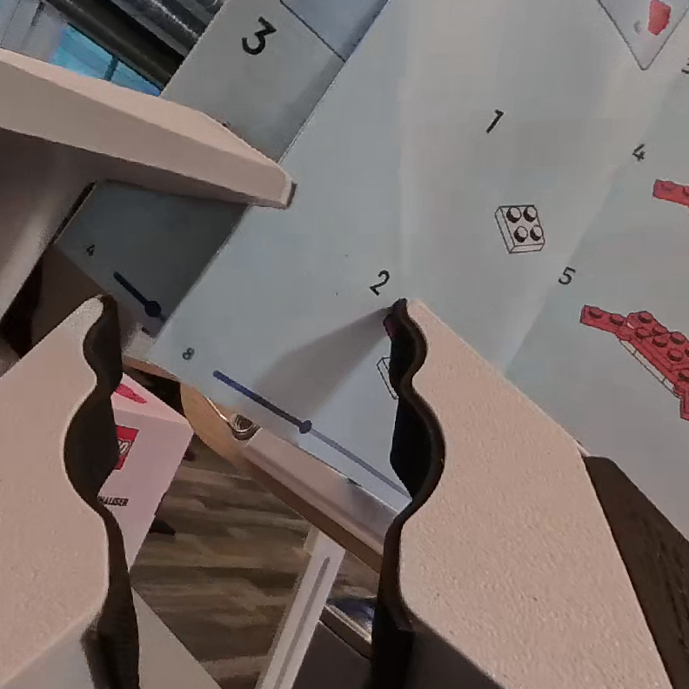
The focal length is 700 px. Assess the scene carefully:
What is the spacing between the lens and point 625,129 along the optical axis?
0.190 meters

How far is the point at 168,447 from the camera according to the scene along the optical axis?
317 mm

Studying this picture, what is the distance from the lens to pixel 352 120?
140 millimetres

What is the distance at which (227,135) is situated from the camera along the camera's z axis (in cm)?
12.5

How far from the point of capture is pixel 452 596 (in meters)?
0.075

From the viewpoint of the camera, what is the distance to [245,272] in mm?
134

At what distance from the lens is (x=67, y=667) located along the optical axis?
0.064m

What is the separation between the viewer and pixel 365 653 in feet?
5.566

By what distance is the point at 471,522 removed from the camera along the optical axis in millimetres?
84
